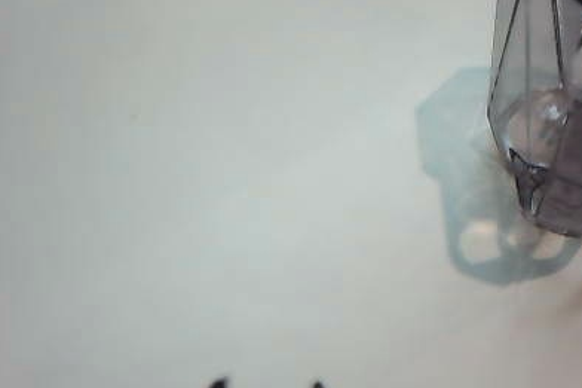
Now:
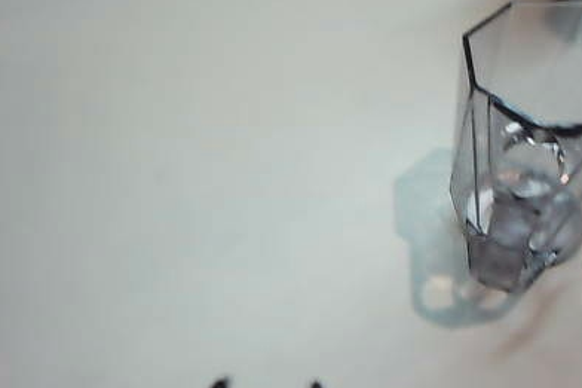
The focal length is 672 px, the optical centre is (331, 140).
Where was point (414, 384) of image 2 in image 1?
[458, 355]
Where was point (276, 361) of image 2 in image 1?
[284, 336]
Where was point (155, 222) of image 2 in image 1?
[126, 172]
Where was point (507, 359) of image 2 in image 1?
[570, 318]
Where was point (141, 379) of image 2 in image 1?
[117, 366]
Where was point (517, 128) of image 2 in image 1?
out of view
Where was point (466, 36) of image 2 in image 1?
out of view
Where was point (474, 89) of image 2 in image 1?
out of view
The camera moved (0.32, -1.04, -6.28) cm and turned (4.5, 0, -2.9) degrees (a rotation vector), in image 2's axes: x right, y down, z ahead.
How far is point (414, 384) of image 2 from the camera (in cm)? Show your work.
In image 1: (458, 355)
Lens distortion: small
Corrected for the turn = (458, 355) rotated by (-4.5, 0, 2.9) degrees = (449, 421)
Disparity in y = 421 − 384 = 37 px
Pixels from centre = 421 − 140 = 281 px
Depth = (focal length × move down − pixels from centre × move ahead) / disparity = (672 × (-1.04) − 281 × (-6.28)) / 37 = (-698.88 − (-1764.68)) / 37 = 1065.8 / 37 = 28.8 cm
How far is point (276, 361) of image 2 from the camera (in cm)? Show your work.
In image 1: (284, 336)
Lens distortion: small
Corrected for the turn = (284, 336) rotated by (-4.5, 0, 2.9) degrees = (271, 392)
Disparity in y = 392 − 361 = 31 px
Pixels from centre = 392 − 140 = 252 px
Depth = (focal length × move down − pixels from centre × move ahead) / disparity = (672 × (-1.04) − 252 × (-6.28)) / 31 = (-698.88 − (-1582.56)) / 31 = 883.68 / 31 = 28.5 cm
